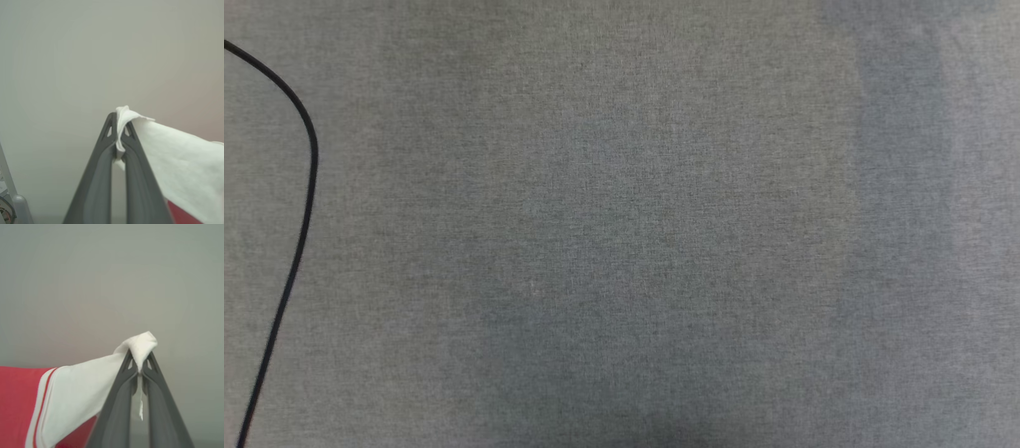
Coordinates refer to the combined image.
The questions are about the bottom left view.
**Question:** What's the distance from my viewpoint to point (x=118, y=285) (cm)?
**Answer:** Point (x=118, y=285) sits about 29.1 cm away.

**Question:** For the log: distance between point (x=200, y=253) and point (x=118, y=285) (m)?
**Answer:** 0.156 m or so.

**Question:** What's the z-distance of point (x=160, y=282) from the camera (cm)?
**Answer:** Roughly 27.0 cm.

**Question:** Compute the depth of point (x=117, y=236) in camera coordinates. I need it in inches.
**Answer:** Roughly 10.4 in from the viewpoint.

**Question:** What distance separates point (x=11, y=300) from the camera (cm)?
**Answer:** Roughly 34.6 cm.

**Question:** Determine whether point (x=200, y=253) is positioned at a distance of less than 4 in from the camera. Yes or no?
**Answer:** no

